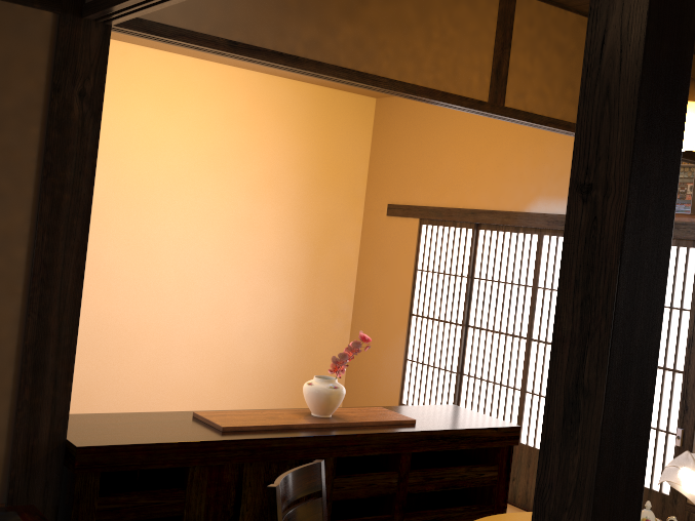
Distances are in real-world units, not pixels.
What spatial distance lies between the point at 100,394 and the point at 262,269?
66.0 inches

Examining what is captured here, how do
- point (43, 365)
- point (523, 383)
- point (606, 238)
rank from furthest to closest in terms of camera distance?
1. point (523, 383)
2. point (43, 365)
3. point (606, 238)

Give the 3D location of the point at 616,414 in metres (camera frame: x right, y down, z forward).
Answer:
(0.37, 0.21, 1.25)

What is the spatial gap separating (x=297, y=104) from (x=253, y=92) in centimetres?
44

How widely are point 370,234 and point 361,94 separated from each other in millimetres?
1257

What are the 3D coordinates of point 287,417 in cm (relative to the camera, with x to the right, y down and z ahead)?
(-25, 67, 391)

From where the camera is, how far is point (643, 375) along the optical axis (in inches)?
50.3

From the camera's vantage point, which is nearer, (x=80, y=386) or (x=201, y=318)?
(x=80, y=386)

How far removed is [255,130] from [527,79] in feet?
11.7

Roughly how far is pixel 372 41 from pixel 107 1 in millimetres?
1276

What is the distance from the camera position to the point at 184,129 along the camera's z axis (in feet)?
23.6

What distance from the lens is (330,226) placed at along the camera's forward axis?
8087mm

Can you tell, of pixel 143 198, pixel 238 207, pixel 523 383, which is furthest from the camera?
pixel 238 207

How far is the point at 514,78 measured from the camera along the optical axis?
434cm

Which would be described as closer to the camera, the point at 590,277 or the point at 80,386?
the point at 590,277

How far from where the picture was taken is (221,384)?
299 inches

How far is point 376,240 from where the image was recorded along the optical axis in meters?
8.10

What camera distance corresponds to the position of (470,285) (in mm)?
7135

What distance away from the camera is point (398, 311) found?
7769 mm

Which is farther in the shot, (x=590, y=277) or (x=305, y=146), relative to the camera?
(x=305, y=146)

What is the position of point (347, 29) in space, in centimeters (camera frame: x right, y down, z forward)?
(0, -96, 377)

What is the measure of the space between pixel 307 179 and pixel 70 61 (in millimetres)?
4828

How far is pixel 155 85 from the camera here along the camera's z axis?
7.03m
